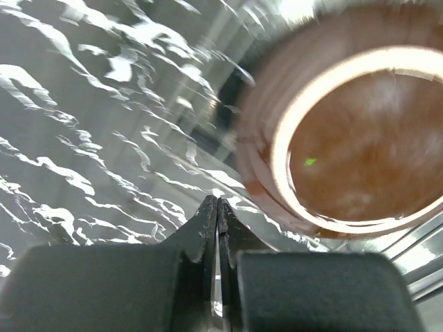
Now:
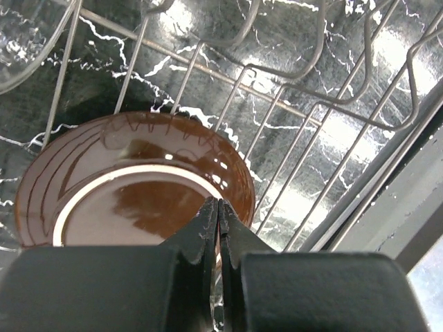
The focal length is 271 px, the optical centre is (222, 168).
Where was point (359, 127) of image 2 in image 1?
out of view
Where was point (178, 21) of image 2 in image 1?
out of view
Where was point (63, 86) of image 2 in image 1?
out of view
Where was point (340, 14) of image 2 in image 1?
out of view
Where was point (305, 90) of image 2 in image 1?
out of view
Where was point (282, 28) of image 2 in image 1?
out of view
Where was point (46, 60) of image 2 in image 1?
out of view
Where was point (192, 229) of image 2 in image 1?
on the gripper
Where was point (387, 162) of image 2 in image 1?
out of view
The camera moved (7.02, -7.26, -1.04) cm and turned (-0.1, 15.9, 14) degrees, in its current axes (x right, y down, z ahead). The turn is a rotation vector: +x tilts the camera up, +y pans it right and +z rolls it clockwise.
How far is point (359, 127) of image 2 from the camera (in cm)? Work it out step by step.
In image 1: out of view, so can't triangulate
Depth by eye ≈ 23.7 cm
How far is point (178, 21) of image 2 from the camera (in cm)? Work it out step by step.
In image 1: out of view, so can't triangulate
Depth by eye ≈ 16.2 cm
